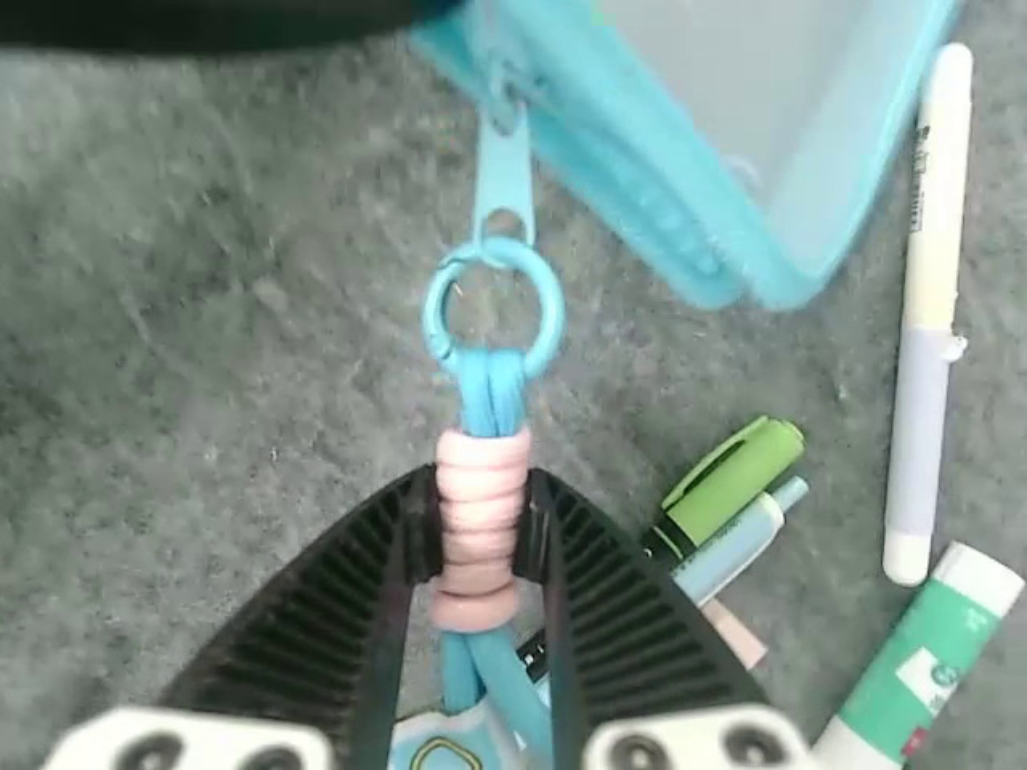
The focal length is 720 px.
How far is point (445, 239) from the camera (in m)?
0.18
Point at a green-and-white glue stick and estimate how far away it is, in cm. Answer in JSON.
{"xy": [918, 671], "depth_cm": 19.1}
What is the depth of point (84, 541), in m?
0.18
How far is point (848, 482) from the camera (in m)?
0.20
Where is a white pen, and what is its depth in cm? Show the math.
Position in the image: (926, 307)
Opposite edges: (912, 583), (957, 43)
Apparent size = √((957 − 912)² + (583 − 43)²) = 542 px
True size ≈ 14.4 cm
Distance from the camera = focal length × true size ÷ apparent size = 720 × 14.4 ÷ 542 = 19.1 cm
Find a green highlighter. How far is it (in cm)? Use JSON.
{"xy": [726, 478], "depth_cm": 18.5}
